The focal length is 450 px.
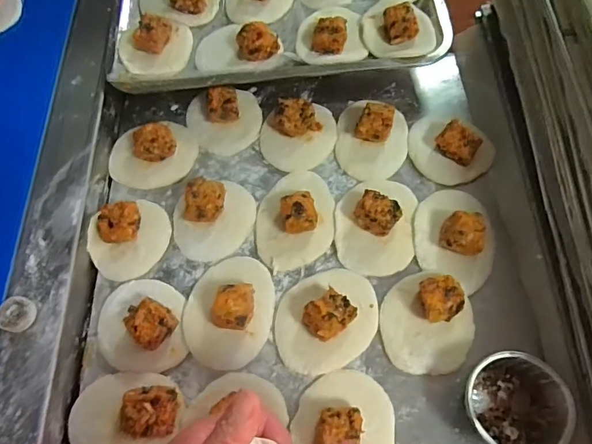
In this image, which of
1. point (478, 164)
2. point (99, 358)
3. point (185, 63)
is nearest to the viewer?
point (99, 358)

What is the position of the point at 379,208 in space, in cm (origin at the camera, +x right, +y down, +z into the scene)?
(8.1, -1.3, 43.4)

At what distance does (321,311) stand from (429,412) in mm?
129

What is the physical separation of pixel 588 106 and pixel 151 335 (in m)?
0.425

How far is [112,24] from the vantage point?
55.3 centimetres

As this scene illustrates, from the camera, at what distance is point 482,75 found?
53.1 centimetres

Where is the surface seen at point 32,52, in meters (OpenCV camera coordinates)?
(-0.340, -0.220, 0.579)

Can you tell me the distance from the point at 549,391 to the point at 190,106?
476mm

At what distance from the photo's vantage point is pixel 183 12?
0.556m

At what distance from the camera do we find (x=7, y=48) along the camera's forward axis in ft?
1.868

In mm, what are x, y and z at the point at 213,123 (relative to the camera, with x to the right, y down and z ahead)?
(-95, -114, 518)

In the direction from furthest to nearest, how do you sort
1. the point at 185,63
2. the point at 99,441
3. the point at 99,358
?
1. the point at 185,63
2. the point at 99,358
3. the point at 99,441

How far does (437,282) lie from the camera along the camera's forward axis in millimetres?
402

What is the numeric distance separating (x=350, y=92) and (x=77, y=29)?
1.145 feet

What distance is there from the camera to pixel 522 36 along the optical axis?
1.545 ft

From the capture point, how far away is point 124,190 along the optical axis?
0.511 metres

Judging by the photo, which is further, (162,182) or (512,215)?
(162,182)

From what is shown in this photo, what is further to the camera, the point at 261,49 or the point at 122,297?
the point at 261,49

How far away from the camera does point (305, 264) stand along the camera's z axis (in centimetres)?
45.4

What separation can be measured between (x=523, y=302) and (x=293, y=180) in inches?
10.24

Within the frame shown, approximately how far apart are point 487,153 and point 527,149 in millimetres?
40

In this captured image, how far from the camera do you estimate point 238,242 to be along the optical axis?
18.34 inches

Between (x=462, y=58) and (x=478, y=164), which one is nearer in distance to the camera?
(x=478, y=164)
